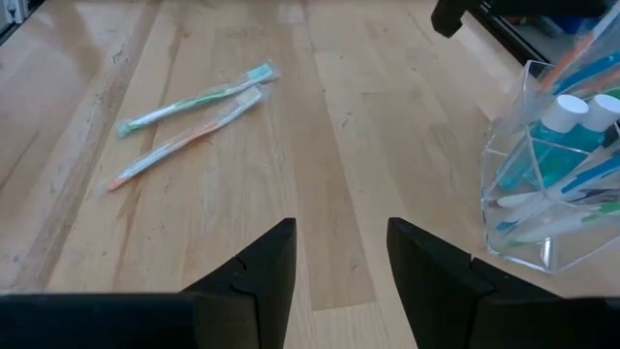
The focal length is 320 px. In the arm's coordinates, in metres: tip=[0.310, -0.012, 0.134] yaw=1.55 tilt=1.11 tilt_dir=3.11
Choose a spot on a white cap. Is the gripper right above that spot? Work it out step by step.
White cap: pixel (569, 108)
Spot straight below the gripper: (321, 343)
Offset right in the image ~ 0.178 m
Offset up in the image ~ 0.133 m
Image right, in the arm's axes = (cos(yaw), sin(yaw)) = (cos(1.55), sin(1.55)) = (0.021, 1.000)
Image up, in the arm's axes = (-sin(yaw), cos(yaw)) = (-1.000, 0.021)
Move = offset right * image right + offset up * image up = 0.178 * (0.021, 1.000) + 0.133 * (-1.000, 0.021) = (-0.129, 0.181) m
Target = tip + move = (0.310, -0.012) + (-0.129, 0.181) = (0.181, 0.169) m
Distance to move = sqrt((-0.129)**2 + 0.181**2) = 0.222 m
Lined up (within 0.02 m)? 0.222 >= 0.02, so no
